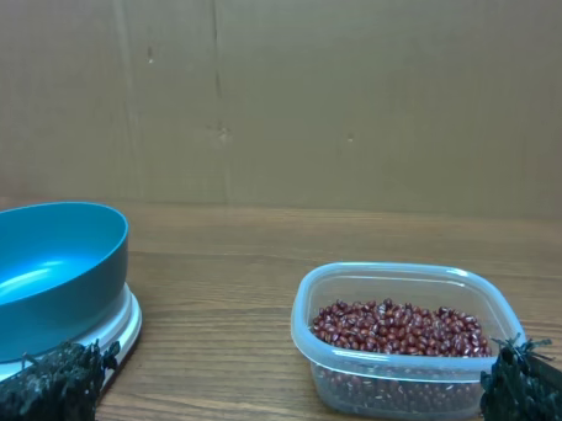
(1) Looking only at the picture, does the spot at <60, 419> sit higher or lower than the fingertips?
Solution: The spot at <60, 419> is lower in the picture.
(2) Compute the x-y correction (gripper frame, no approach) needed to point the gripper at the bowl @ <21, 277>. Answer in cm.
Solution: The in-plane displacement from the gripper axis to the bowl @ <21, 277> amounts to 26.5 cm to the left and 13.5 cm down.
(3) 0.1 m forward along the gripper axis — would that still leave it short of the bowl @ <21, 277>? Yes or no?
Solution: yes
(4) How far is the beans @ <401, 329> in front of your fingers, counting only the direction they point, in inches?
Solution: Approx. 6.9 in.
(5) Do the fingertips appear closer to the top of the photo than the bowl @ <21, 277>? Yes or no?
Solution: No.
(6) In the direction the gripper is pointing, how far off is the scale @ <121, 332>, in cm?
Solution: About 19.4 cm along the axis.
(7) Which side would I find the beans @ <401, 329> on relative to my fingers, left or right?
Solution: Looks like right.
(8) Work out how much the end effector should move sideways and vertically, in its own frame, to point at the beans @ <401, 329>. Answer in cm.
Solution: Move the gripper 7.8 cm to the right and 13.6 cm down.
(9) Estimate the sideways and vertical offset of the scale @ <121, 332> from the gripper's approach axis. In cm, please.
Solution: In the gripper's frame, pointing the fingers straight at the scale @ <121, 332> calls for a shift of 15.3 cm to the left and 15.7 cm down.
